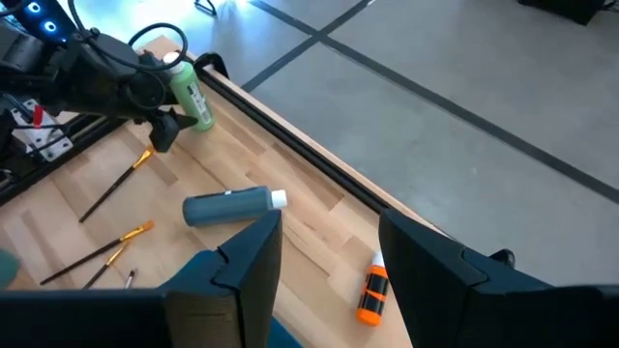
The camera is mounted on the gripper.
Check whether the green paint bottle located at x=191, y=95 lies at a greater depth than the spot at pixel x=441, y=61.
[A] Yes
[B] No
B
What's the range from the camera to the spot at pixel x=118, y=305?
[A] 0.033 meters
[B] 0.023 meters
A
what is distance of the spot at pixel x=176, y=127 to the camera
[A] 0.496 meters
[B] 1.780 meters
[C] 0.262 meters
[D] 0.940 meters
A
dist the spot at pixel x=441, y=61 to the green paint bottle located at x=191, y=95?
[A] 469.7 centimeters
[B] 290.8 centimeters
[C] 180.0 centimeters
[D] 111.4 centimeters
C
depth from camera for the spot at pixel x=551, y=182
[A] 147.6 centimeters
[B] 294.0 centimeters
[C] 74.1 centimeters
A
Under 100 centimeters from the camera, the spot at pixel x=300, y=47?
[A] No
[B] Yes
A
